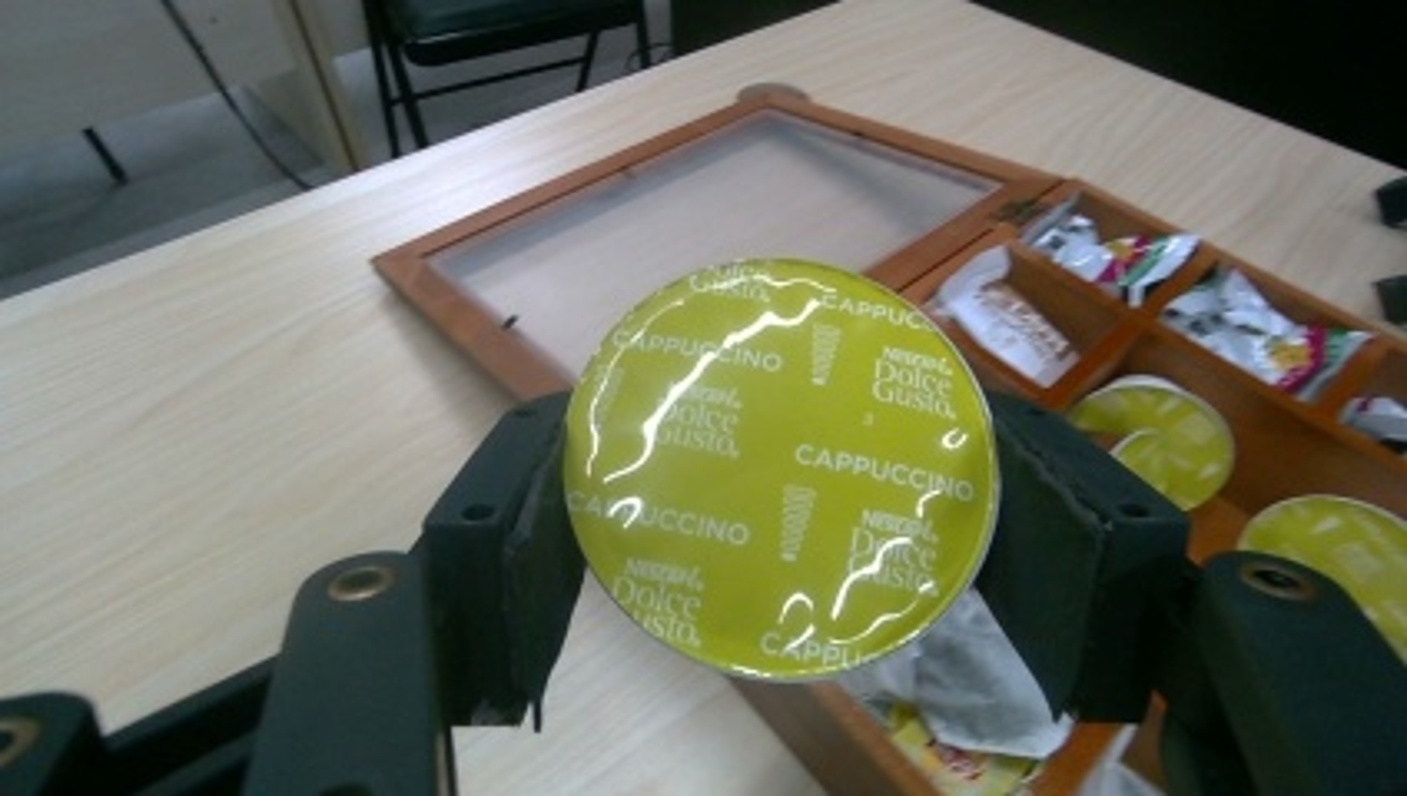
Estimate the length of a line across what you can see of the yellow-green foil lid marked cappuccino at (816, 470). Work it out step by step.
Actual span ≈ 5.1 cm
Edges: (565, 470), (997, 470)
Apparent span = 997 - 565 = 432 px
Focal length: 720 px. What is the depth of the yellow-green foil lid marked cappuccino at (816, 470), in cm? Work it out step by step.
Depth = focal length × actual span / apparent span = 720 × 5.1 / 432 = 8.5 cm
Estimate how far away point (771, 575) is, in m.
0.082
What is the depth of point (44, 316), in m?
0.316
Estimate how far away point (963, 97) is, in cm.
48.2
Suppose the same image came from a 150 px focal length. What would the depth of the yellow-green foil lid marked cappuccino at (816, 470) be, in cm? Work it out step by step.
Depth = focal length × actual span / apparent span = 150 × 5.1 / 432 = 1.8 cm
